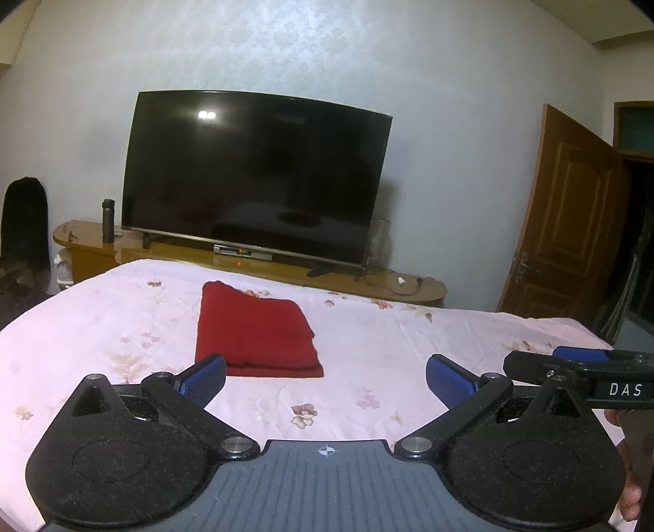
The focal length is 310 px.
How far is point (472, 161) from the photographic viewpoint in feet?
4.820

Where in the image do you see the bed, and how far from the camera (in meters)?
(102, 327), 0.473 meters

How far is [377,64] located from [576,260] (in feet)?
5.528

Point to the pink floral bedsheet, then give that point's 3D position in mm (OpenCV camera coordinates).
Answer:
(409, 348), at (194, 152, 710)

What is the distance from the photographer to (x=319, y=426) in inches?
17.17

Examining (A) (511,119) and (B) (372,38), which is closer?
(B) (372,38)

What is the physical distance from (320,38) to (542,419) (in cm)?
173.6

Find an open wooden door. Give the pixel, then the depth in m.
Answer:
(560, 217), 1.425 m

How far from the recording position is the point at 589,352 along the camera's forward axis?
133mm

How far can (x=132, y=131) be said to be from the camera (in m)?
1.072

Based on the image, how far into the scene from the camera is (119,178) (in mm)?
1362

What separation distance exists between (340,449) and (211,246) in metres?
1.381

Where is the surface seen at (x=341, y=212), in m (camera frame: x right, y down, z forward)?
(0.054, -0.303, 1.283)

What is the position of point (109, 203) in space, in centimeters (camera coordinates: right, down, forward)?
(-96.9, -35.8, 108.0)

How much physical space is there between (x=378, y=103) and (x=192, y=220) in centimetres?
106.3

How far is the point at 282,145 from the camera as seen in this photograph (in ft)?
3.833

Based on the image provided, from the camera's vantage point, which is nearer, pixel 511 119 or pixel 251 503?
pixel 251 503

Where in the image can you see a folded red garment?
(256,332)

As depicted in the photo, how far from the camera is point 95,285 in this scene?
1.954ft

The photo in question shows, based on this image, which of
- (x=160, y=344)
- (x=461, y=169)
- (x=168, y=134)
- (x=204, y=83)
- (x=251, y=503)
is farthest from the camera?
(x=461, y=169)

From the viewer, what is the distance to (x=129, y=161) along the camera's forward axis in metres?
1.120
